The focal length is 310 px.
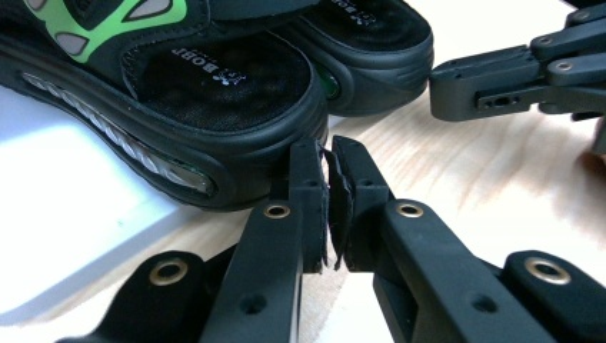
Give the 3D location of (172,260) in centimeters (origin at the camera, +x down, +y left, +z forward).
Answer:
(1.8, 2.6, 6.2)

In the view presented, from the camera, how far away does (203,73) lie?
10.3 cm

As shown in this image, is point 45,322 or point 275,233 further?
point 45,322

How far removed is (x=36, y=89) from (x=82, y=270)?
0.07m

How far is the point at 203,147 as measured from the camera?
0.09m

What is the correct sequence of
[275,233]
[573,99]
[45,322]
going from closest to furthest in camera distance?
[275,233] → [45,322] → [573,99]

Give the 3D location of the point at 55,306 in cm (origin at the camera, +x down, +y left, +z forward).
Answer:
(4.1, 7.5, 9.4)

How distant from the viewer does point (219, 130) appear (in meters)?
0.09

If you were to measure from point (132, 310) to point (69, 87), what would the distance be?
0.288ft

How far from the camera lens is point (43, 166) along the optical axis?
4.29 inches

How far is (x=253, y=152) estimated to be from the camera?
9.3 cm

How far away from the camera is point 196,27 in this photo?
0.08 meters

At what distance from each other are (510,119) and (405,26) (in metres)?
0.11

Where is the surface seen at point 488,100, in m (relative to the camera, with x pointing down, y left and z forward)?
(-0.030, -0.079, 0.130)

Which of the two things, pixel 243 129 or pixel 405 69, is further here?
pixel 405 69

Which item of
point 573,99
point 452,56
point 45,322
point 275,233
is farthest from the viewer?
point 452,56

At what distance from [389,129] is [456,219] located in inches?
2.25

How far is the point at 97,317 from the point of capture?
0.10 metres

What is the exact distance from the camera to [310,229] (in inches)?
3.15

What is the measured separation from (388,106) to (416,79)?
0.02 meters

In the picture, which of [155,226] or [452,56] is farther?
[452,56]

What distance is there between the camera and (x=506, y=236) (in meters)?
0.14

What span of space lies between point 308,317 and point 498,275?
0.07 metres
